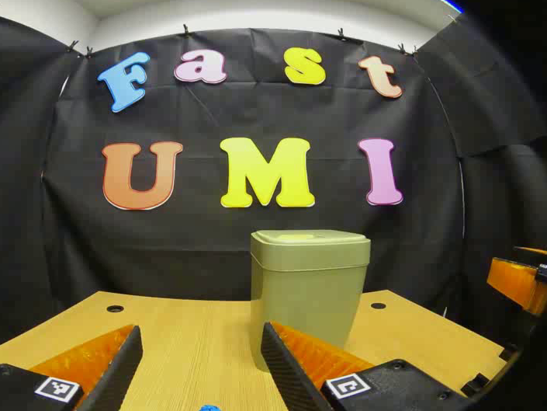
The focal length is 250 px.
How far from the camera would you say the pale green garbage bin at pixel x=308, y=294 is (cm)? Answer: Maybe 35 cm.
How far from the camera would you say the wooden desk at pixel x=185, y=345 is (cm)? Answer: Maybe 41 cm.
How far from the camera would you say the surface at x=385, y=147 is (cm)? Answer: Maybe 90 cm.
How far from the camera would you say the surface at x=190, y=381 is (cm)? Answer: Maybe 30 cm.
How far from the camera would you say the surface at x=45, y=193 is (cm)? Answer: Maybe 61 cm.
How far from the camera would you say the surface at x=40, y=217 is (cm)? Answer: Maybe 58 cm.
